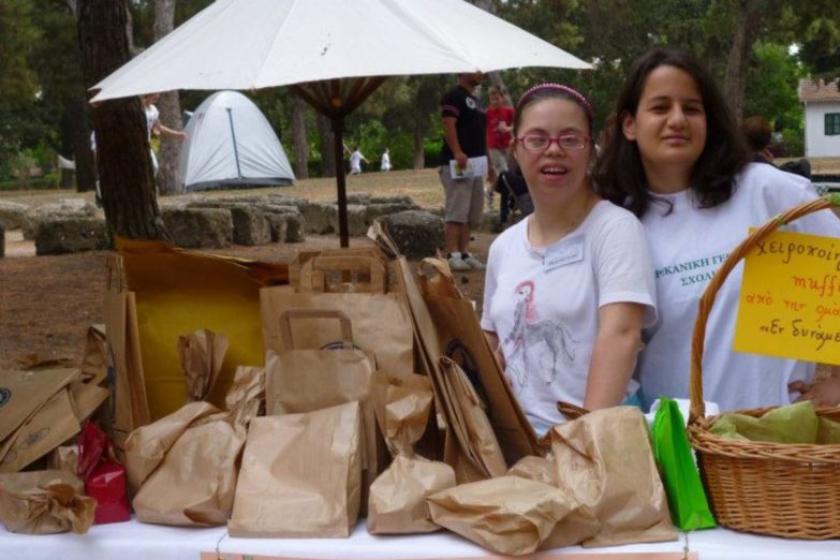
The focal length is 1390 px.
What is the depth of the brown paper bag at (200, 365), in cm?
262.5
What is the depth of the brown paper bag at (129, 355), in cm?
260.0
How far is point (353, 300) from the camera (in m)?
2.449
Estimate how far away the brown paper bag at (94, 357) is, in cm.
282.2
